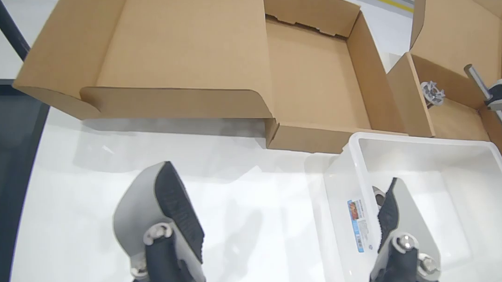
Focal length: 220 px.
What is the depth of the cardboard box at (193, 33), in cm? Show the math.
True size: about 48.1 cm
Endpoints: (52, 12), (381, 62)
Size in the image = sqrt((381 - 52)^2 + (62 - 12)^2) = 333 px
Distance from the camera = focal length * true size / size in the image = 220 * 48.1 / 333 = 31.8 cm
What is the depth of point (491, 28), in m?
0.511
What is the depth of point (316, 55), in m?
0.445
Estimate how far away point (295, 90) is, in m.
0.395
